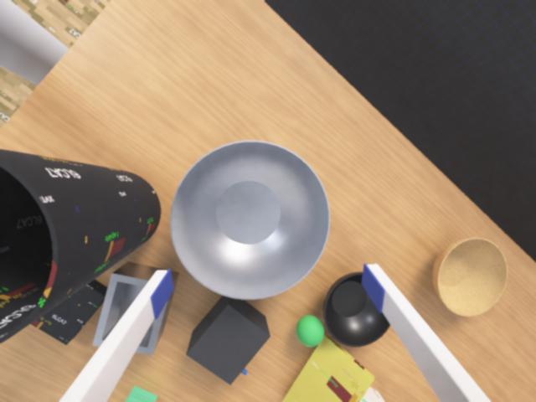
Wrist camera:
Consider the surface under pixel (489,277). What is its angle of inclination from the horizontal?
53°

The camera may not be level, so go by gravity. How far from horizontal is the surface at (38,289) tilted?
89°

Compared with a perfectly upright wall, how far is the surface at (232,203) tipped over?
90°

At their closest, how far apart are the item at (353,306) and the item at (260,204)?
6.8 centimetres

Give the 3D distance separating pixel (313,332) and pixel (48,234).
33.7 centimetres

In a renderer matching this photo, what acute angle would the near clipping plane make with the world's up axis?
81°

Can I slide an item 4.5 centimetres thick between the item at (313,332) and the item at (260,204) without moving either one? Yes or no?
Yes

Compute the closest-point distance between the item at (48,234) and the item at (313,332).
23.6 centimetres

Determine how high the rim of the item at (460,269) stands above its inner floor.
3.6 centimetres

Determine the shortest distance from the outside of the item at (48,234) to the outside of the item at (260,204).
3.0 centimetres

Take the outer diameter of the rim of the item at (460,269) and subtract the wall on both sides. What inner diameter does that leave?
11.5 centimetres

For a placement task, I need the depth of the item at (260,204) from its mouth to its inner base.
8.0 centimetres

